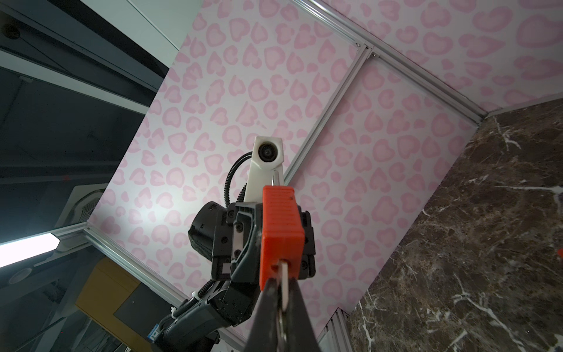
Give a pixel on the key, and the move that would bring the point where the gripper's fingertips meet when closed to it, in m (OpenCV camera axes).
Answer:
[284, 287], offset (0.003, -0.007, -0.012)

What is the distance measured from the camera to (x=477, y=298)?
13.40 inches

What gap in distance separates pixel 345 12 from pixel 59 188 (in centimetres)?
284.7

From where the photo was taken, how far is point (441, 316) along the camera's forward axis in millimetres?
376

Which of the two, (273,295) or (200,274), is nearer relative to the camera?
(273,295)

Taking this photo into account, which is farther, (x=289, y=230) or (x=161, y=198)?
(x=161, y=198)

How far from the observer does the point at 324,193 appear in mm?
683

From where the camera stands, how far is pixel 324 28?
2.116ft

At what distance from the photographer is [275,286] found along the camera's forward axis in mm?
84

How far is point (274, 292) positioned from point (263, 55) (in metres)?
0.734

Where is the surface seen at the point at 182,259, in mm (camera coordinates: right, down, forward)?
(-357, 284, 723)

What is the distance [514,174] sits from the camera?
0.401 metres

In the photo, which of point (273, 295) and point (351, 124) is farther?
point (351, 124)

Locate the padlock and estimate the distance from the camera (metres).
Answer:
(281, 222), 0.100 metres

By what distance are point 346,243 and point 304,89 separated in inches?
20.19

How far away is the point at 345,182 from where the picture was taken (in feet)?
2.214

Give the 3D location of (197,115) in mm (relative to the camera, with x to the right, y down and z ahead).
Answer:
(-295, -204, 702)

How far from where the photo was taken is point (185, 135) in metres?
0.708

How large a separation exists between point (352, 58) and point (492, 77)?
0.354 metres
